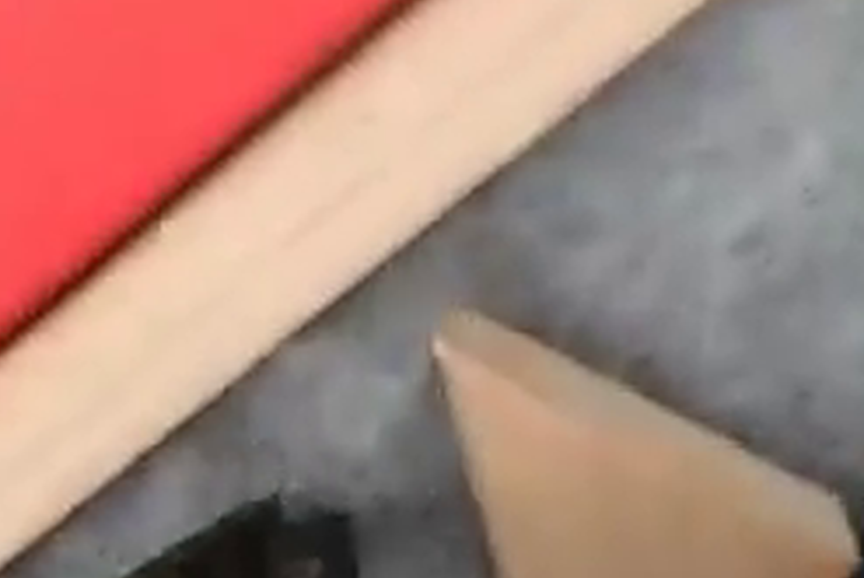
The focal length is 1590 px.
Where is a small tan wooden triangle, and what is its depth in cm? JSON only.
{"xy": [662, 555], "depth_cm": 11.0}
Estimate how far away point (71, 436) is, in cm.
10.3
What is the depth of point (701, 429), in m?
0.112
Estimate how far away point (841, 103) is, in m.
0.104
